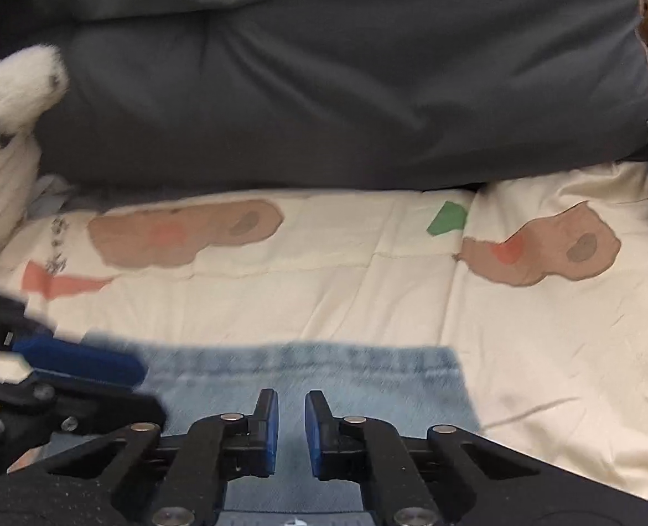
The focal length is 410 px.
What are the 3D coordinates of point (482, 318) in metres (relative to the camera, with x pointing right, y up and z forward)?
(0.111, -0.037, 0.267)

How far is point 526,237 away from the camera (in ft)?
1.023

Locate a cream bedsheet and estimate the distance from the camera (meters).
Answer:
(357, 292), 0.289 meters

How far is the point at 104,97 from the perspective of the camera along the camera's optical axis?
34.4cm

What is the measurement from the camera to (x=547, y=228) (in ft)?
1.005

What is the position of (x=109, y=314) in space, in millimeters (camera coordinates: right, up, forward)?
(-163, -37, 279)

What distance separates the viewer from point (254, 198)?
392 mm

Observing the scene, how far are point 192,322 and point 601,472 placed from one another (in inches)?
11.36

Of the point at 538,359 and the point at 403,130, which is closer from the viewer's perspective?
the point at 538,359

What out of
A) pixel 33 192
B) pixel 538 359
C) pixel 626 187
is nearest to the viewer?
pixel 538 359

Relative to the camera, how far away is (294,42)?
327 millimetres

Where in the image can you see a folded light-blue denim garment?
(346,375)

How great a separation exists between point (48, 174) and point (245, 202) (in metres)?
0.256

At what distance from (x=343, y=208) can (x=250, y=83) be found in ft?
0.473

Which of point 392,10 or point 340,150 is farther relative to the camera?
point 340,150

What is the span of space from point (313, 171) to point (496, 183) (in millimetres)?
175

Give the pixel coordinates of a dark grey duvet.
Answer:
[330,82]

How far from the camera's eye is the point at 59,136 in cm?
37.0

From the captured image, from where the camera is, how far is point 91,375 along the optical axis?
12.9 cm

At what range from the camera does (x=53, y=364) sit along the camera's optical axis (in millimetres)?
119
